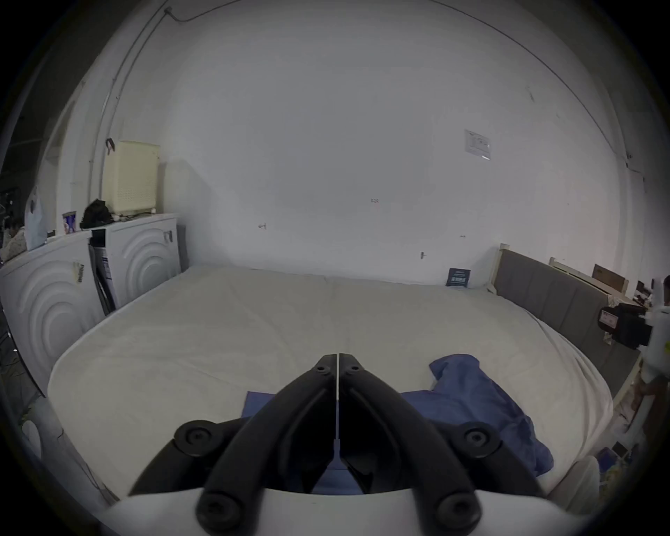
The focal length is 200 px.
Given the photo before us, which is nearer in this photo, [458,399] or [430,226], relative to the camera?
[458,399]

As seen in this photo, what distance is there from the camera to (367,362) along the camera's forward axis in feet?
1.644

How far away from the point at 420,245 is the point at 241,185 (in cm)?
115.1

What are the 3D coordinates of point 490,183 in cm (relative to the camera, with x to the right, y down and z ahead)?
(103.4, -57.1, 98.6)

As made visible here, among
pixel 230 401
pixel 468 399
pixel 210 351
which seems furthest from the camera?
pixel 210 351

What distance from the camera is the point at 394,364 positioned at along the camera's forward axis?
1.639 feet

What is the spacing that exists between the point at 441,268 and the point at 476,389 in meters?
0.908

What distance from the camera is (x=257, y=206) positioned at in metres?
1.094

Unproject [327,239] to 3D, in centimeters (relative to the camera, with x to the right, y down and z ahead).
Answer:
(-4.7, -17.1, 114.0)

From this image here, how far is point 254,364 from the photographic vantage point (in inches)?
17.45

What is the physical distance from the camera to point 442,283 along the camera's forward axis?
3.939ft

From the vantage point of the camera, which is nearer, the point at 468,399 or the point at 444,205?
the point at 468,399

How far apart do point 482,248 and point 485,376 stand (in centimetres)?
101.1

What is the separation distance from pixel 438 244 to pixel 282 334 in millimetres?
1035

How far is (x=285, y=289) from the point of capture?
894 millimetres

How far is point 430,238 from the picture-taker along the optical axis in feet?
3.672

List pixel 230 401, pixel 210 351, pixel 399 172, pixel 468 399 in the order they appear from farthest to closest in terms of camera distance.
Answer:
pixel 399 172, pixel 210 351, pixel 468 399, pixel 230 401

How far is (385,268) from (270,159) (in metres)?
0.949

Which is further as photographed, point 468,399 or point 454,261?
point 454,261

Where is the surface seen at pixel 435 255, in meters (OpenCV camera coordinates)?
(0.629, -0.085, 1.147)

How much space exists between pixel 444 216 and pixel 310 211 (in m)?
0.809

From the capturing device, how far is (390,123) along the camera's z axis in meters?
0.924

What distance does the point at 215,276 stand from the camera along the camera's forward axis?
940 mm
